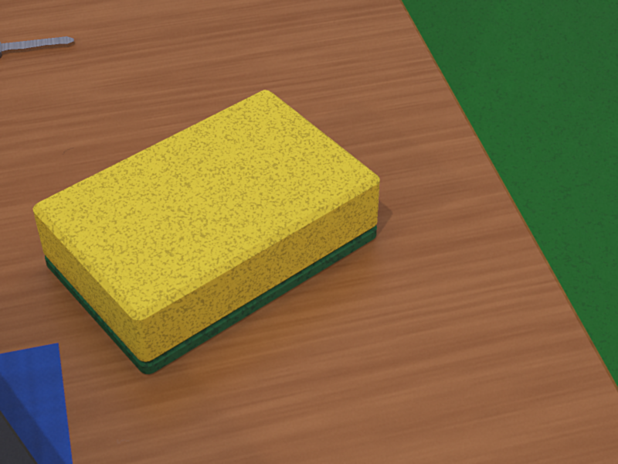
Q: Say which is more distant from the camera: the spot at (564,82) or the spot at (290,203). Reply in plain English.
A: My answer is the spot at (564,82).
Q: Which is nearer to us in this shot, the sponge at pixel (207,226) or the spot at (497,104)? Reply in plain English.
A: Going with the sponge at pixel (207,226).
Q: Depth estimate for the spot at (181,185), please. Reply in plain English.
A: Maybe 15.7 inches.
